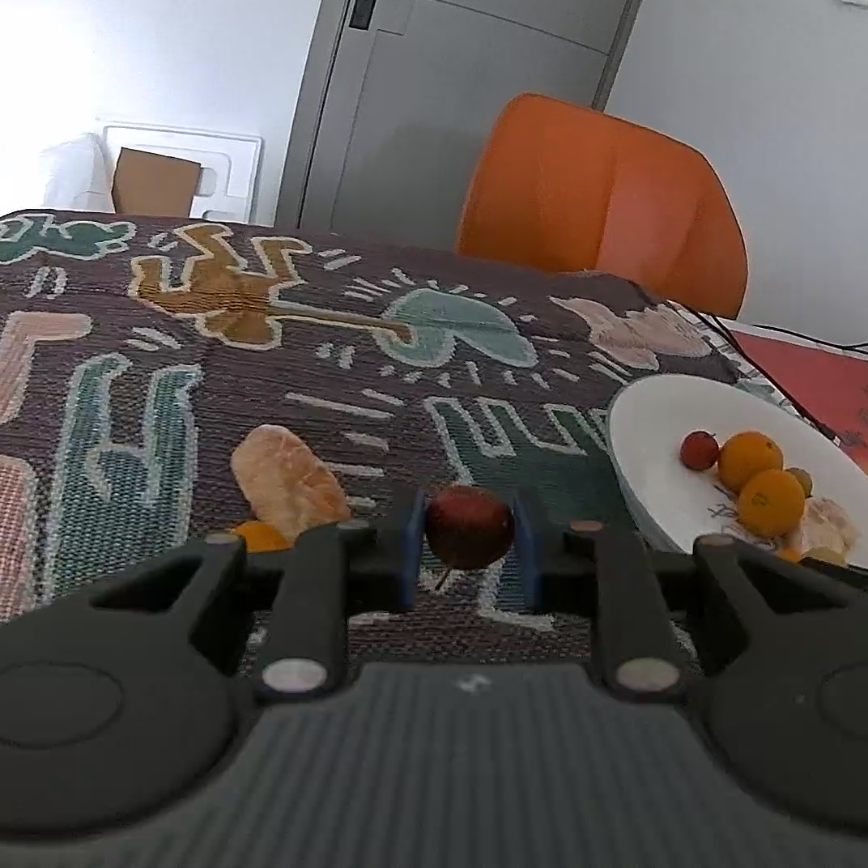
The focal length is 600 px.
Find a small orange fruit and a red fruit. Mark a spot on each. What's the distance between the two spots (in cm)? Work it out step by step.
Small orange fruit: pixel (773, 500), depth ≈ 28.8 cm
Red fruit: pixel (468, 522), depth ≈ 12.8 cm
Offset across the image ≈ 16.8 cm
Depth offset = 28.8 - 12.8 = 16.0 cm
Distance = √(offset across the image² + depth offset²) = √(16.8² + 16.0²) = 23.2 cm
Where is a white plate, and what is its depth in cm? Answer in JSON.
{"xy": [661, 423], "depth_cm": 34.5}
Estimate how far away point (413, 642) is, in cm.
20.2
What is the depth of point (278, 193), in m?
1.603
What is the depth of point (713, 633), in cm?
7.8
